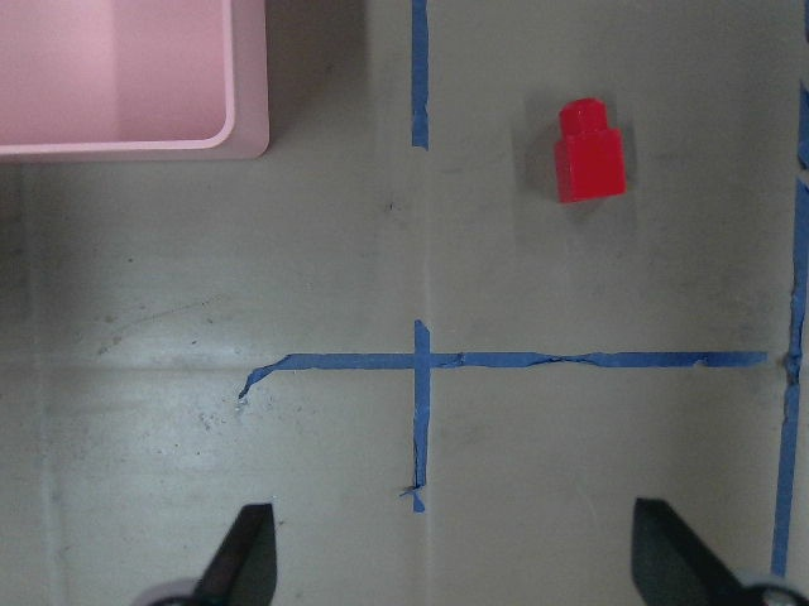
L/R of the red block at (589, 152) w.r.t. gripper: right
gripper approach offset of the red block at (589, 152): 18.3 centimeters
